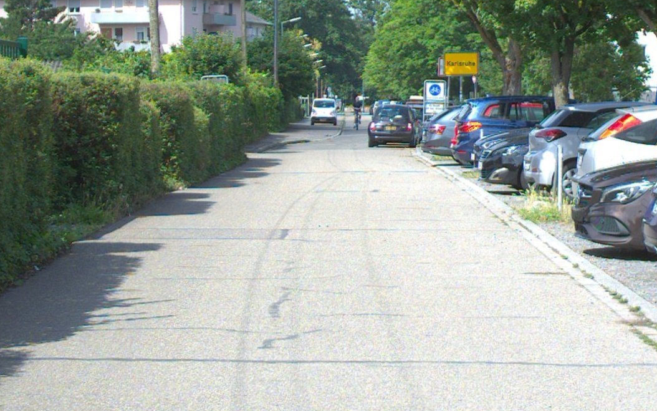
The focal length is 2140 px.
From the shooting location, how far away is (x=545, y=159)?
103ft

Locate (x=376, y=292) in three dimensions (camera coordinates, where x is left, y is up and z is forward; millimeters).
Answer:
(-375, -676, 16692)

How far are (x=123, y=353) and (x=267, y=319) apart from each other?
2150mm

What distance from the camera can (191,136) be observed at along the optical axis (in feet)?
115

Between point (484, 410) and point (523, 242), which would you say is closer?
point (484, 410)

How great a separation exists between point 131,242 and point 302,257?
95.5 inches

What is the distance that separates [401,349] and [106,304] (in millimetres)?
3192

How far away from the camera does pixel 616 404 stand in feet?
35.4

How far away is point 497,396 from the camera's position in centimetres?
1097

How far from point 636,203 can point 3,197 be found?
4.96 m

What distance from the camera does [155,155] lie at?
2828 centimetres

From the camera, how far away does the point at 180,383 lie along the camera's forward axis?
37.4ft

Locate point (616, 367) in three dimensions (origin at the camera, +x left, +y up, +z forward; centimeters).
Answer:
(-163, -91, 1212)

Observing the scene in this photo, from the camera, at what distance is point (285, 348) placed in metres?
13.0

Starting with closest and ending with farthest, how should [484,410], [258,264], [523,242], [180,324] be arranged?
[484,410], [180,324], [258,264], [523,242]

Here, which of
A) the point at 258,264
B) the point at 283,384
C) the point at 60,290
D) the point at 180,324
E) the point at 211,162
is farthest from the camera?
the point at 211,162

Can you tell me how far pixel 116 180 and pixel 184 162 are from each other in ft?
29.4

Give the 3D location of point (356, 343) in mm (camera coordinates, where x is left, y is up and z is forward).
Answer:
(-171, -846, 13158)

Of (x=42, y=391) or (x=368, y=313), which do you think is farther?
(x=368, y=313)

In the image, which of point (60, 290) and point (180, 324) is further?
point (60, 290)

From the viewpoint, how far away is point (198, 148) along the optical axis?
35.4 m

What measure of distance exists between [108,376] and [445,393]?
189 centimetres

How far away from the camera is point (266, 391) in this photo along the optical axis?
1107 centimetres
